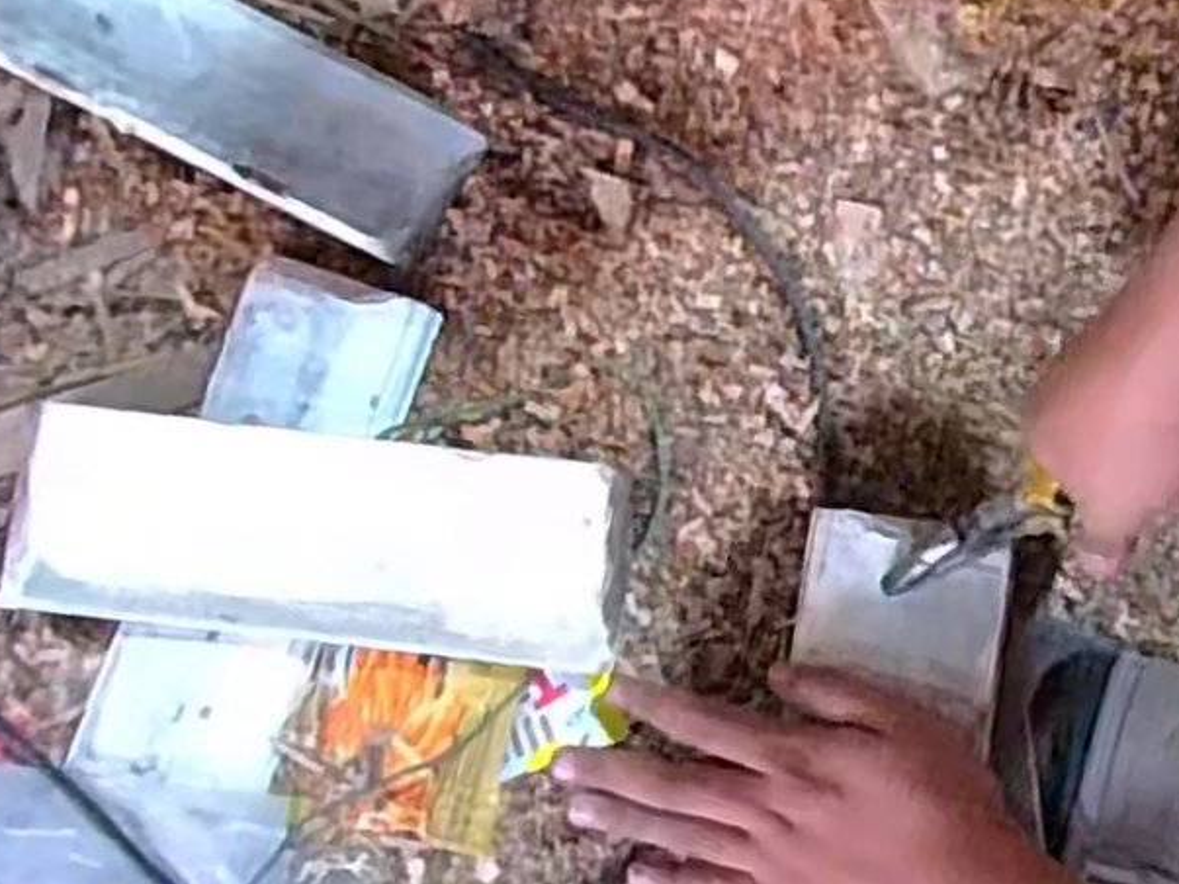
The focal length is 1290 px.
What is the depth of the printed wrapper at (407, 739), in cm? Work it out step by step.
Edge pixels: (286, 736), (503, 764)
True size ~ 9.8 cm
Apparent size = sqrt((503 - 286)**2 + (764 - 736)**2) = 219 px
Depth = focal length * true size / apparent size = 1290 * 9.8 / 219 = 57.7 cm
